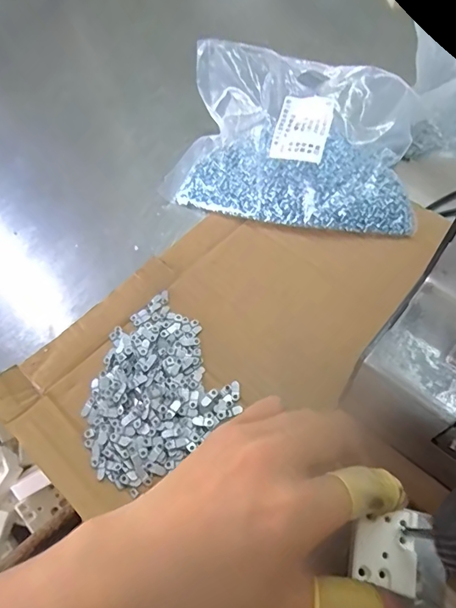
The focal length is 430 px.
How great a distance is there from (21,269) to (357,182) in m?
0.274

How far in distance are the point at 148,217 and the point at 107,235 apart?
0.120ft

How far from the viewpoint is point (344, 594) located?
187 mm

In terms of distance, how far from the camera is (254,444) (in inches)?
7.55

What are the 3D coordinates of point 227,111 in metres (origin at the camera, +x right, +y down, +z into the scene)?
(-0.001, -0.166, 0.376)

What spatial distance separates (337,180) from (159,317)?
0.173 m

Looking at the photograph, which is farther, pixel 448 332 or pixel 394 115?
pixel 394 115

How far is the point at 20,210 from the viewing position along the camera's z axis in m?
0.388

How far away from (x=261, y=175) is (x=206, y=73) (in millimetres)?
104

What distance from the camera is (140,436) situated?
0.262m

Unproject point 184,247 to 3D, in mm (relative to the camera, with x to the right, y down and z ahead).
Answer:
(-34, -45, 346)

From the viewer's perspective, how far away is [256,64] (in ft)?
1.200

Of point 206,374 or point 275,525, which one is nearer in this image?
point 275,525

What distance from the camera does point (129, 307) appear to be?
313 mm

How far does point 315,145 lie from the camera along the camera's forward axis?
1.050ft

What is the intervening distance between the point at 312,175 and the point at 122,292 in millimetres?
174

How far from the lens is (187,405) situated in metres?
0.270

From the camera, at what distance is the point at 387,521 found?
0.209 m

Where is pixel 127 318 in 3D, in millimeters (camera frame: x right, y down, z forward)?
(-72, 10, 310)

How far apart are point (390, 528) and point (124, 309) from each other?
21.1 centimetres

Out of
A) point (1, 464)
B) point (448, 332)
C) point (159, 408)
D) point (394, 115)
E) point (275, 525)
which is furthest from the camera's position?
point (1, 464)

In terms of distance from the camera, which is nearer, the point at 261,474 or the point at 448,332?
the point at 261,474

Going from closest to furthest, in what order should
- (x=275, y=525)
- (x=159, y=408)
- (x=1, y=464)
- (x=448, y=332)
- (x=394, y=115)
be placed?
(x=275, y=525)
(x=448, y=332)
(x=159, y=408)
(x=394, y=115)
(x=1, y=464)
